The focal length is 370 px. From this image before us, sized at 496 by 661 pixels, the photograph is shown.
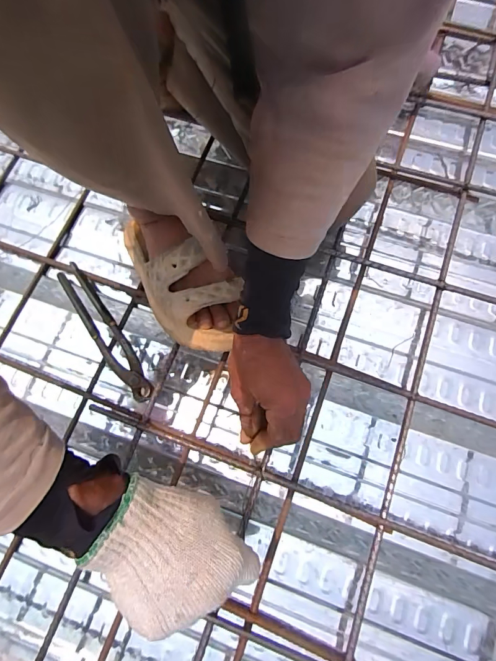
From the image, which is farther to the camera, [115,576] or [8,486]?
[115,576]

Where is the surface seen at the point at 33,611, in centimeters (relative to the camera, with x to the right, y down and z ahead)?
(-27.8, 36.4, 48.0)

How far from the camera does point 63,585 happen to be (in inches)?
19.73

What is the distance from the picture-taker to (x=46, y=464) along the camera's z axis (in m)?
0.260

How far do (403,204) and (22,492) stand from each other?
647mm

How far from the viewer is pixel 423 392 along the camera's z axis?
0.485m

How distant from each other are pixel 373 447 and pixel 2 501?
44.2cm

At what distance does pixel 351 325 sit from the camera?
1.692 feet

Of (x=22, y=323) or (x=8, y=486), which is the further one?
(x=22, y=323)

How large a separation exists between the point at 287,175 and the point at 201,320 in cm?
21.1

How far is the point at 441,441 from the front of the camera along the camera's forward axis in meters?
0.522

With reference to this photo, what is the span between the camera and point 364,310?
523 millimetres

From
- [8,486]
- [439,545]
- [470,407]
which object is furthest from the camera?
[470,407]

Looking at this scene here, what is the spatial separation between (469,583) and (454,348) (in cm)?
31.2

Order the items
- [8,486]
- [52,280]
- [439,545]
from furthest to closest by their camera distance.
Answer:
[52,280] → [439,545] → [8,486]

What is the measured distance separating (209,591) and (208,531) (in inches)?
1.60

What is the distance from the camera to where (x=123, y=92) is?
0.595 feet

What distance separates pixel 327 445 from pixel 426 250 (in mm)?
359

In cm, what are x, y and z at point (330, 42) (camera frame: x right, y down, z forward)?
(5.7, -19.7, 25.3)

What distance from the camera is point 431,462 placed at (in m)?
0.514

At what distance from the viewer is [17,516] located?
24.5 cm

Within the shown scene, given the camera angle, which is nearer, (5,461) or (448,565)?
(5,461)

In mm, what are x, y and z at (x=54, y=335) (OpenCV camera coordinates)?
(-326, 8, 622)
